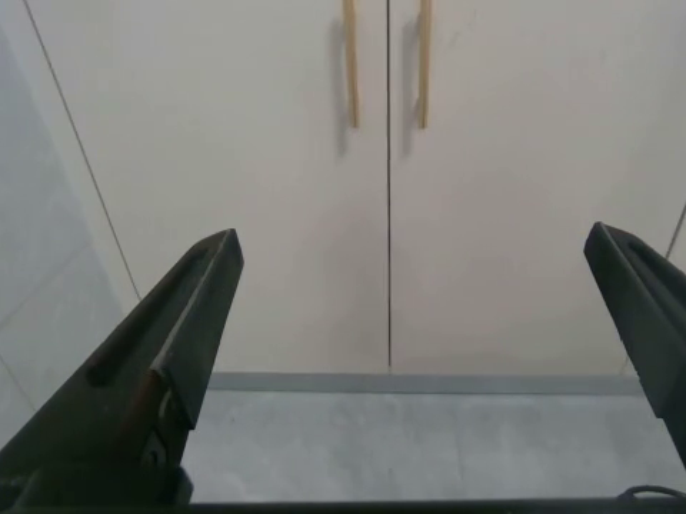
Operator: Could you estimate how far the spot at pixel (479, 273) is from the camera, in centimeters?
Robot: roughly 68.7 centimeters
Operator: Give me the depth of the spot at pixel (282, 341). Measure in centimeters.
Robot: roughly 79.9 centimeters
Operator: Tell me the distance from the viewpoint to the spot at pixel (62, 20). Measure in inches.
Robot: roughly 21.8 inches
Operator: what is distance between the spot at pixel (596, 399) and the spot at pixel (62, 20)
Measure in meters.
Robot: roughly 1.014 meters
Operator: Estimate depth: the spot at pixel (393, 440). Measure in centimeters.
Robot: roughly 82.0 centimeters
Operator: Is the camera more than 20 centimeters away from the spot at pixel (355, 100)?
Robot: yes
